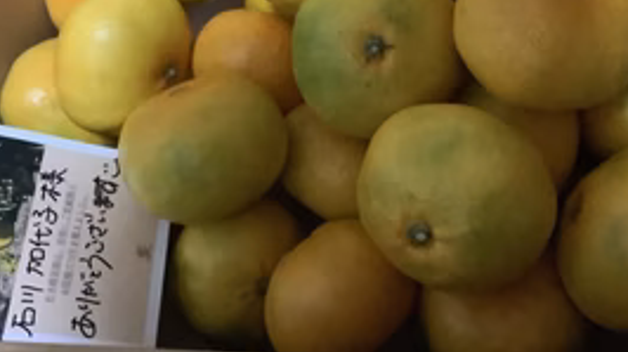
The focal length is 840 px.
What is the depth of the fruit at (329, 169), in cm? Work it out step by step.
Edges: (310, 109), (311, 211)
Physical span ≈ 5.6 cm
Span in pixels = √((311 − 310)² + (211 − 109)²) = 102 px
Distance = focal length × physical span / span in pixels = 840 × 5.6 / 102 = 46.1 cm
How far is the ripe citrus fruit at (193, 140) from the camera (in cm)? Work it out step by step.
Edges: (118, 149), (288, 149)
Physical span ≈ 7.9 cm
Span in pixels = 288 − 118 = 170 px
Distance = focal length × physical span / span in pixels = 840 × 7.9 / 170 = 39.0 cm
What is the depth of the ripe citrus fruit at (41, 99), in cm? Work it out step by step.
Edges: (48, 38), (107, 145)
Physical span ≈ 7.4 cm
Span in pixels = √((107 − 48)² + (145 − 38)²) = 122 px
Distance = focal length × physical span / span in pixels = 840 × 7.4 / 122 = 51.0 cm
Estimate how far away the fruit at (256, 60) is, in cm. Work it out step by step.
Edges: (192, 60), (291, 60)
Physical span ≈ 5.8 cm
Span in pixels = 291 − 192 = 99 px
Distance = focal length × physical span / span in pixels = 840 × 5.8 / 99 = 49.2 cm
